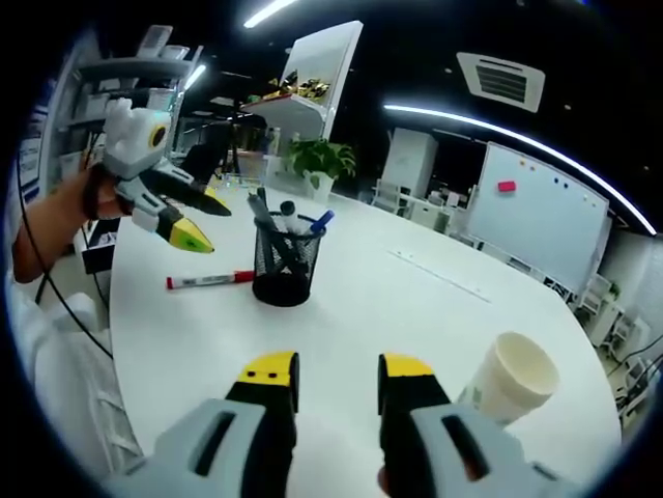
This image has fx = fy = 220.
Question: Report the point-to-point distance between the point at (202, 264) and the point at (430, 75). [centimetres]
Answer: around 358.3 centimetres

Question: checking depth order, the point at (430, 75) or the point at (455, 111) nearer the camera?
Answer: the point at (430, 75)

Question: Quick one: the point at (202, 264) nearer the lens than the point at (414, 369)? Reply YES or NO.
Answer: NO

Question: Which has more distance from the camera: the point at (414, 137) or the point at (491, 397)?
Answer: the point at (414, 137)

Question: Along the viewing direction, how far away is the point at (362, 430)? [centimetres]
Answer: around 12.9 centimetres

